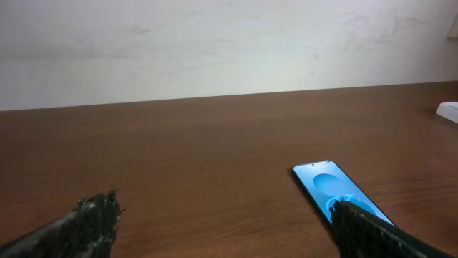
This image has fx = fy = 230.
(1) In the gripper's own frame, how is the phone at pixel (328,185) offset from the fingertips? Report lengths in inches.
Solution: In the end effector's own frame, reaching the phone at pixel (328,185) takes a move of 5.7 in to the right, 5.9 in down and 7.7 in forward.
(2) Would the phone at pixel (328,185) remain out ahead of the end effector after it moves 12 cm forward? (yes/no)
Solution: Yes
